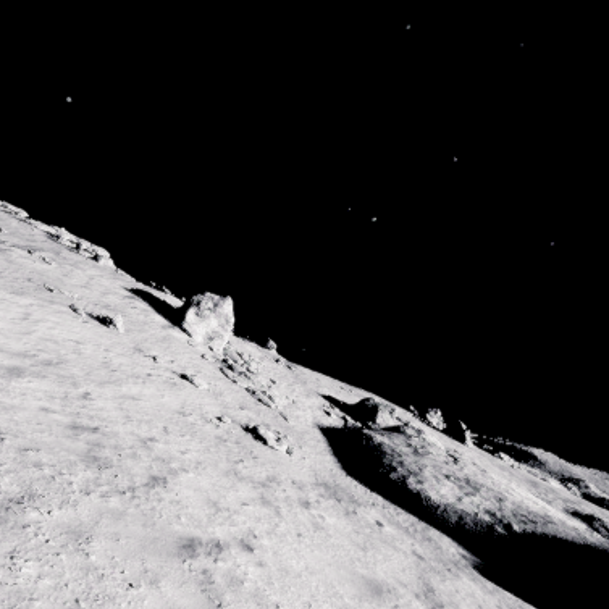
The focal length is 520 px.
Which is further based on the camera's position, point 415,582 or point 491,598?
point 491,598

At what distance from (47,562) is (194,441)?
332 inches

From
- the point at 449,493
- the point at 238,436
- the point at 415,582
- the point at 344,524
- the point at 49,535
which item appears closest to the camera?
the point at 49,535

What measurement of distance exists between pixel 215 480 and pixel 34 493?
4983mm

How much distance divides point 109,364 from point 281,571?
10.6m

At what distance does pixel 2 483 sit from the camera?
5904 mm

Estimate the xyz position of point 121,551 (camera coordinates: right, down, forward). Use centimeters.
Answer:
(-201, 269, 570)

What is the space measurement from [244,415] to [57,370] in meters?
8.75

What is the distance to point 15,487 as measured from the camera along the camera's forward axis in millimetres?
5978

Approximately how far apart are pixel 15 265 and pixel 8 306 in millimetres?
7763

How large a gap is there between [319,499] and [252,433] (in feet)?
15.6

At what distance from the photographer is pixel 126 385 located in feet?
50.1

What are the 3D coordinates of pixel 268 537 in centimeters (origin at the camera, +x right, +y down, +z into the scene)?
(-63, 389, 884)

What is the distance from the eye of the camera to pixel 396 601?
29.7 ft

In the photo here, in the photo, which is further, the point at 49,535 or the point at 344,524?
the point at 344,524

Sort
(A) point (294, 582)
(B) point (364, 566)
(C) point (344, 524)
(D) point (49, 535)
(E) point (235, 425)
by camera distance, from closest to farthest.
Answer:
(D) point (49, 535), (A) point (294, 582), (B) point (364, 566), (C) point (344, 524), (E) point (235, 425)

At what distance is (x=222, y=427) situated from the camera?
656 inches

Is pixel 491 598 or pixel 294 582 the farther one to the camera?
pixel 491 598

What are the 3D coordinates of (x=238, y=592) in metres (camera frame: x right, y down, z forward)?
(-0.79, 3.35, 6.17)

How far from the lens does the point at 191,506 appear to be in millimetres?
8308

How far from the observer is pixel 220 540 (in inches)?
295

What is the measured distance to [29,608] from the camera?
4.07m

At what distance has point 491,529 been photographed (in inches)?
796
